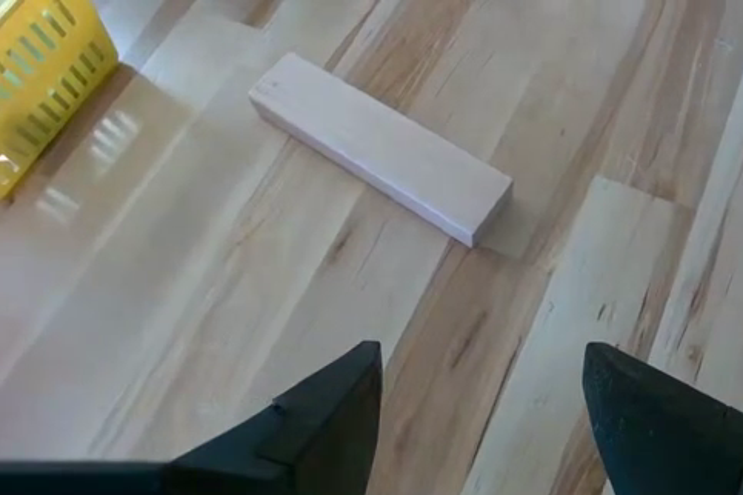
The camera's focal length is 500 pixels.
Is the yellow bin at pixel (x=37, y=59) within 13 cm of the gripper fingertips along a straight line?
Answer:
no
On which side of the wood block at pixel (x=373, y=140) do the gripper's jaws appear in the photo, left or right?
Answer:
right
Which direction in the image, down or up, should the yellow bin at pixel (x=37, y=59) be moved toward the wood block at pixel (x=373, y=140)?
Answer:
down
